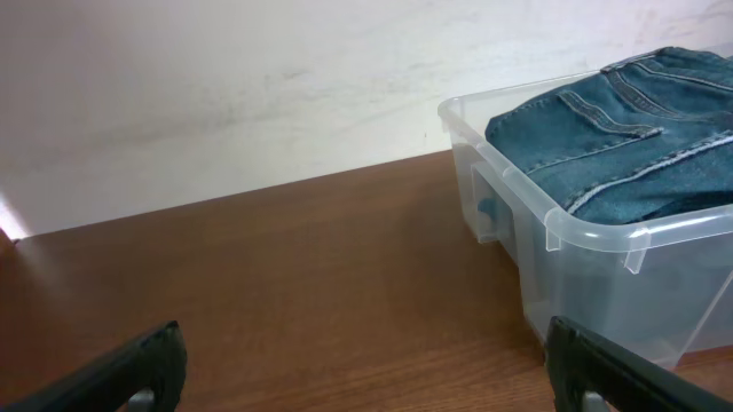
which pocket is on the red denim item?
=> The denim is blue, not red.
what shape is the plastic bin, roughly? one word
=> Rectangular
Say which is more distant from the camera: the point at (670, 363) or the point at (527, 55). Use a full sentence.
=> Of the point at (670, 363) and the point at (527, 55), the camera is farther from the point at (527, 55).
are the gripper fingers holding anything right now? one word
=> No
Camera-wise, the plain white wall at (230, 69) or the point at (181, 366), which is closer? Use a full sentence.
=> Measured from the camera, the closer of the plain white wall at (230, 69) and the point at (181, 366) is the point at (181, 366).
